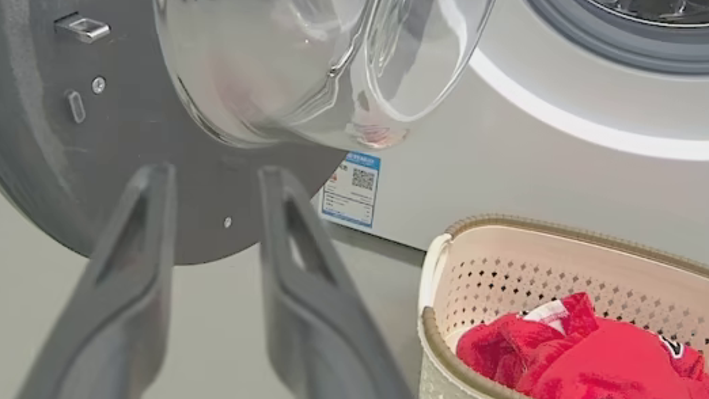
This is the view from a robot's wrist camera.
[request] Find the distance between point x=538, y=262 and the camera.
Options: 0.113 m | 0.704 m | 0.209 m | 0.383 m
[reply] 0.704 m
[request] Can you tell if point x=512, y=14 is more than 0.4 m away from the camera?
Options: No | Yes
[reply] Yes
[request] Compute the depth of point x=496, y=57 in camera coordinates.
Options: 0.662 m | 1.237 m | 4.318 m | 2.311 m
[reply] 0.662 m
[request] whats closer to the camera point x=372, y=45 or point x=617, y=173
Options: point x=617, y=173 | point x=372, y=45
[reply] point x=372, y=45
